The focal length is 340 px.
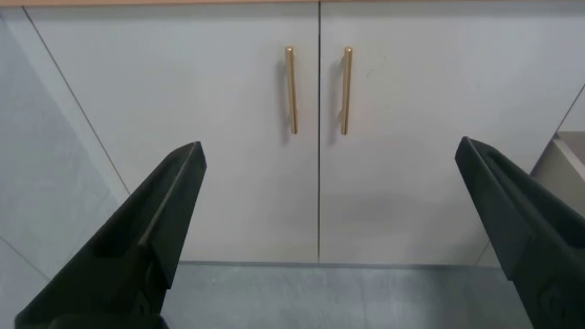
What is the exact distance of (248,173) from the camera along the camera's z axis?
0.660 m

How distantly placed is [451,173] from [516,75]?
0.211m

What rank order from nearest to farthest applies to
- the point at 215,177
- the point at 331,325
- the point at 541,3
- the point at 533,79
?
the point at 541,3 < the point at 533,79 < the point at 215,177 < the point at 331,325

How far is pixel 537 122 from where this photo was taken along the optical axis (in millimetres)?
528

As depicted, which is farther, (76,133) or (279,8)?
(76,133)

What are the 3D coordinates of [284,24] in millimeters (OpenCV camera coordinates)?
(-10, -187, 448)

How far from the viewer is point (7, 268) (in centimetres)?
49.5

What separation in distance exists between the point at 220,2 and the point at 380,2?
0.200 m

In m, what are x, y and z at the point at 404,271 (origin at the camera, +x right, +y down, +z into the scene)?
(0.322, 0.309, 0.949)

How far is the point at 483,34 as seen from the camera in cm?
43.4

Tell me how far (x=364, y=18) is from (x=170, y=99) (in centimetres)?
32.4

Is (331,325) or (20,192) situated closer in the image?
(20,192)

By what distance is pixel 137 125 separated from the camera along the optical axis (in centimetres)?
59.5

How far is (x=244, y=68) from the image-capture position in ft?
1.640

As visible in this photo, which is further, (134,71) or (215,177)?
(215,177)

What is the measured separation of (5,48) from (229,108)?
12.63 inches

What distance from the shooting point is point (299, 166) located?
0.637 metres

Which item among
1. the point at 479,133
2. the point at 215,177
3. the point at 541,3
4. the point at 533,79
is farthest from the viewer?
the point at 215,177

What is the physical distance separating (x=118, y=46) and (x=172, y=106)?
4.52 inches

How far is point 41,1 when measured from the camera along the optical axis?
446 millimetres

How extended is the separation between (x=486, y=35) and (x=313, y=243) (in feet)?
1.876

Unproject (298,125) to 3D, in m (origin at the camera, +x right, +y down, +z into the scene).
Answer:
(0.010, -0.067, 0.569)

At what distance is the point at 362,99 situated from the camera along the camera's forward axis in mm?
522
